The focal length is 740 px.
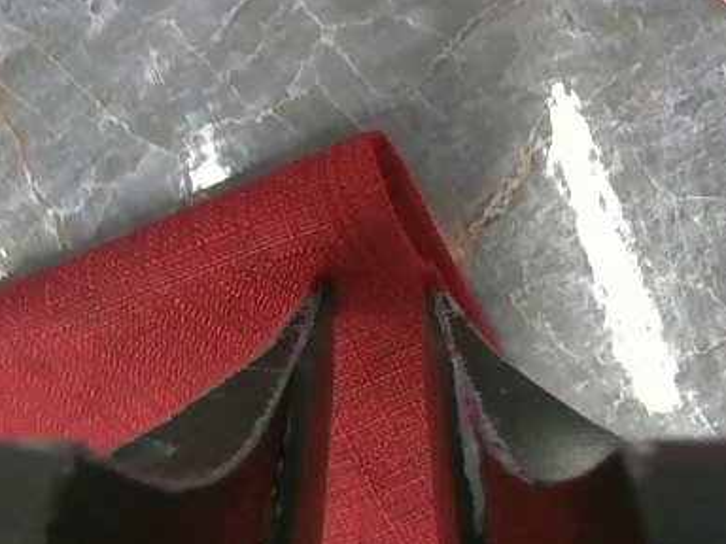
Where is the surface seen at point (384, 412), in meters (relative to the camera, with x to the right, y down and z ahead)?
(0.005, 0.030, 0.163)

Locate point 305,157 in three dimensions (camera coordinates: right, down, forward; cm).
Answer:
(-1.2, -2.3, 14.8)

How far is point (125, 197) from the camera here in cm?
15.9

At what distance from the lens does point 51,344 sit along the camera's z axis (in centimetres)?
16.4

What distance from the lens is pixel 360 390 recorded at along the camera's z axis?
16.2 cm

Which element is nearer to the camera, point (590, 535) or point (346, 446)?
point (590, 535)

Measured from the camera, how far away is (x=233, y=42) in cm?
14.4

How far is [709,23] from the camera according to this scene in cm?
13.1

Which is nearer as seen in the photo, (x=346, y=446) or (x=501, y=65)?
(x=501, y=65)

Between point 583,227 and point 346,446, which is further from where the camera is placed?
point 346,446

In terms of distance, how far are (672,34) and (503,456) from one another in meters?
0.097

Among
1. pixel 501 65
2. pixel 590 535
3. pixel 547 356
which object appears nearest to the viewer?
pixel 590 535

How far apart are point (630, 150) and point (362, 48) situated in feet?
0.184

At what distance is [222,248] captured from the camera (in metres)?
0.151

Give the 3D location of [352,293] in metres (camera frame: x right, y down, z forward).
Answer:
(-0.002, 0.004, 0.153)

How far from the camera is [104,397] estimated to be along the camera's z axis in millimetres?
169

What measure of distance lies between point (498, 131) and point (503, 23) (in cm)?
2.1

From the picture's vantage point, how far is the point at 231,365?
0.163 m

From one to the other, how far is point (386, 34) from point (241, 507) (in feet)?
0.330

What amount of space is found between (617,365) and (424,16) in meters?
0.084

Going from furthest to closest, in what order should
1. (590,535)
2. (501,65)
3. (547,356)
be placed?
(547,356)
(501,65)
(590,535)

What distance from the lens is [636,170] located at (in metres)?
0.143

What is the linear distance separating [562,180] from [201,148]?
7.4 cm
